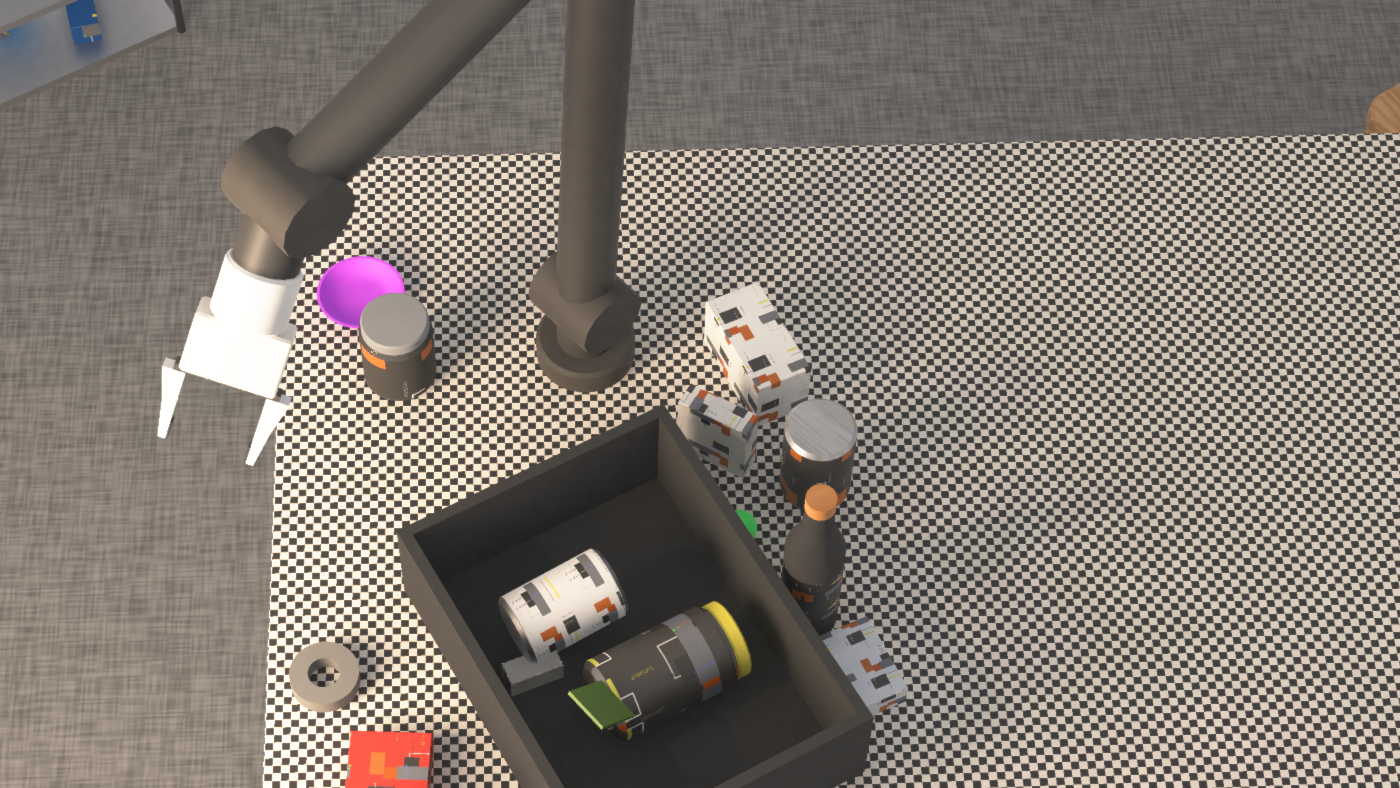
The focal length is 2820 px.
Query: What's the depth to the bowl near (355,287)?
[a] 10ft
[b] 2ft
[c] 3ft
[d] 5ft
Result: a
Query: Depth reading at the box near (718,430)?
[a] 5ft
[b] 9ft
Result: b
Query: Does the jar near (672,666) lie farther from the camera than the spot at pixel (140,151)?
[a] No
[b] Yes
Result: a
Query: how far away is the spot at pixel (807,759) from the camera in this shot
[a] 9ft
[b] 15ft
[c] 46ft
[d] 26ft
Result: a
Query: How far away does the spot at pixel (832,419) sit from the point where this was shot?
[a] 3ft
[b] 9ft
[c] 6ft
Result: b
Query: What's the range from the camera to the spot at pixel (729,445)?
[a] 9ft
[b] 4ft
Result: a
